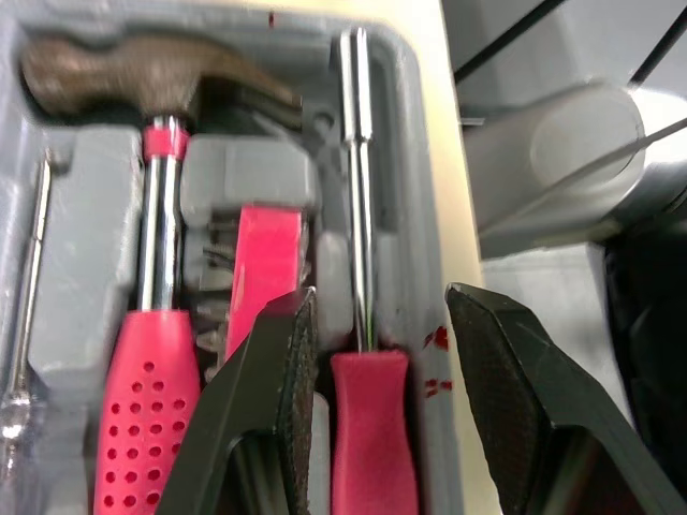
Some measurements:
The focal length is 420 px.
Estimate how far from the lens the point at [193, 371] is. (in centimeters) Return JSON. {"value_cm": 10.0}
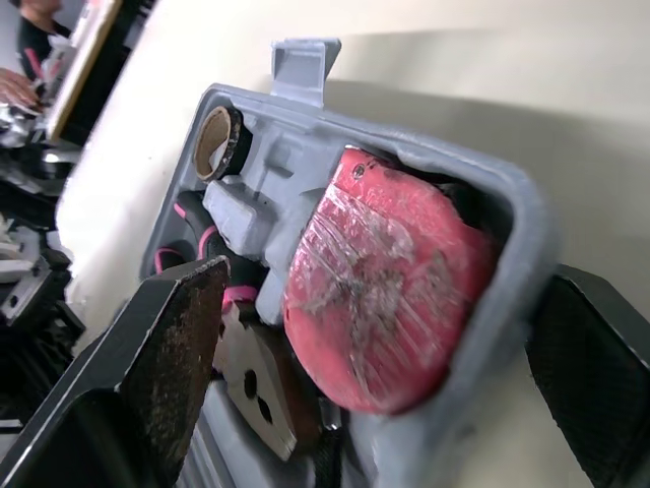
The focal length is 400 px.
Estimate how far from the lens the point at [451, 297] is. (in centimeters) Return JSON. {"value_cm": 7.7}
